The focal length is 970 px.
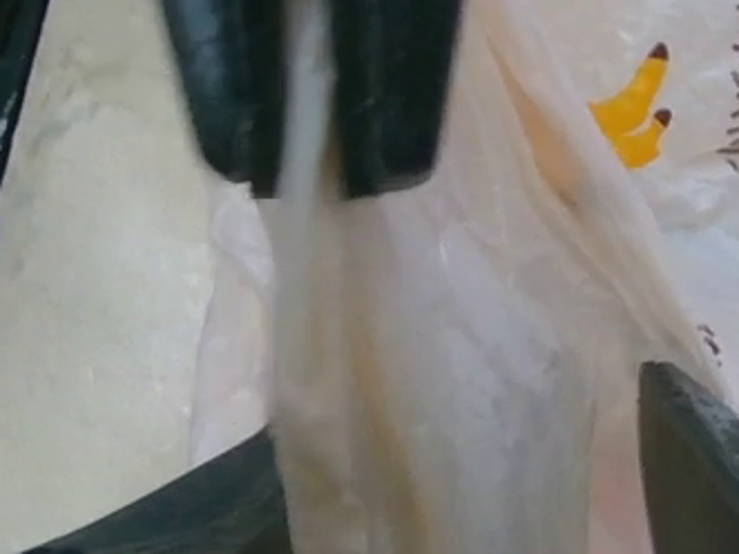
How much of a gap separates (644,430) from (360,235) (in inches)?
3.27

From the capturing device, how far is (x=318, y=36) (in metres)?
0.059

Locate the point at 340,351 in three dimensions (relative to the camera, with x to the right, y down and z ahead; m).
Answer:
(-0.002, 0.006, 0.076)

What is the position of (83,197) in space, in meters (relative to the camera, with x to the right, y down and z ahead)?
(-0.137, -0.040, 0.498)

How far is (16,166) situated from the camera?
51.0 cm

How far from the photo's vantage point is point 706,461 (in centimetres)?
10.7

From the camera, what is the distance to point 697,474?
0.359 ft

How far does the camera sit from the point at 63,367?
1.528 feet

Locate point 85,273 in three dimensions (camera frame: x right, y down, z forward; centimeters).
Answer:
(-13.0, -0.2, 48.2)

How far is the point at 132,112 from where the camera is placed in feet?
1.680

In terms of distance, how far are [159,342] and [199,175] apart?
0.283ft

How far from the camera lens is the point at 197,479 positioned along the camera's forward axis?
101 millimetres

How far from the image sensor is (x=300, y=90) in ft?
0.200

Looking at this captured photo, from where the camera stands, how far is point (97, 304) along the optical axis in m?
0.475
